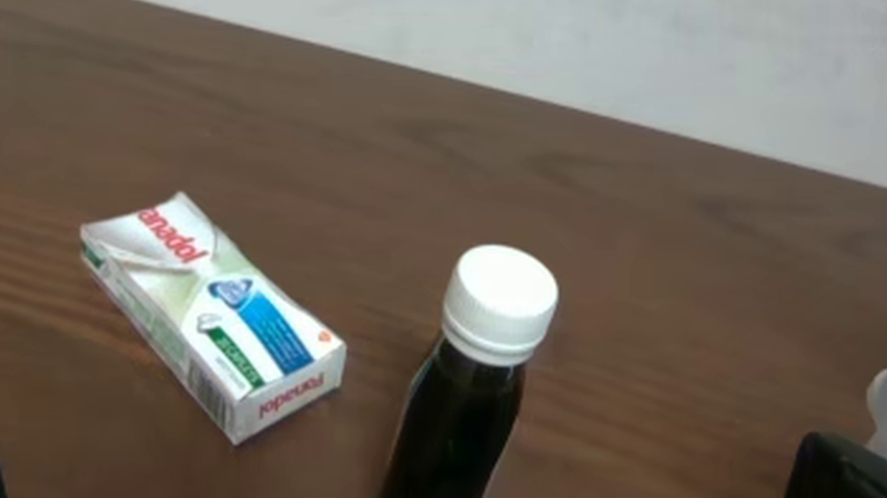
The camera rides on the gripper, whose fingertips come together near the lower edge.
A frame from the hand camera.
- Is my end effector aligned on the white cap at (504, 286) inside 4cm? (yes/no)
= no
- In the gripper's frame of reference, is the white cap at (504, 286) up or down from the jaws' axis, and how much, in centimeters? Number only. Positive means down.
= 4.9
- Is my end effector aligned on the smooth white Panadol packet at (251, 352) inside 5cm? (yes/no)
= no
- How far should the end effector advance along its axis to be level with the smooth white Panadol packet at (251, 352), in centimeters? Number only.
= 16.8
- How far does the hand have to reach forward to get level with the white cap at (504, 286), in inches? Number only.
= 4.6
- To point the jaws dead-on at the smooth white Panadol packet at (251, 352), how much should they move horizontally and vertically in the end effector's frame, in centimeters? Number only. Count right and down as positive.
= (-4.5, 11.0)
